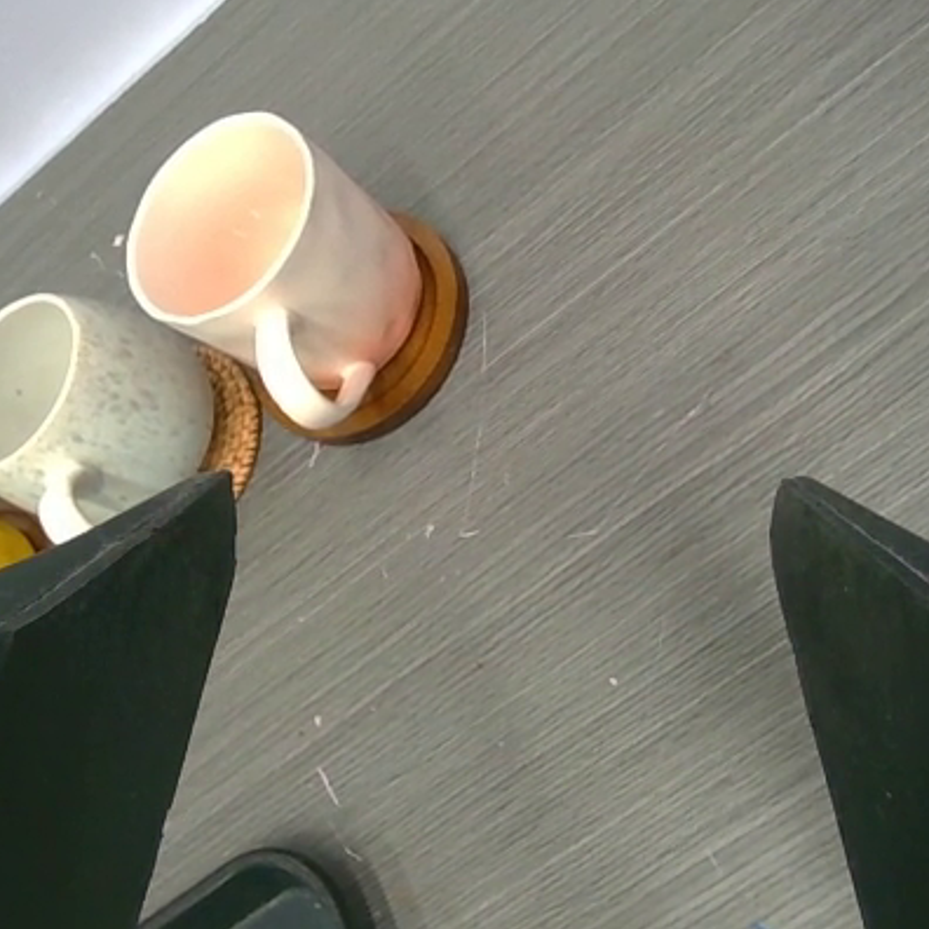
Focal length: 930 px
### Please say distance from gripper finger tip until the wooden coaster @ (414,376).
About 23.6 centimeters.

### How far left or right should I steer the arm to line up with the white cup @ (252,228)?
Best guess: 10.4 centimeters to the left.

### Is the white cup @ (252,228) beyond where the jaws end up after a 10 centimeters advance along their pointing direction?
yes

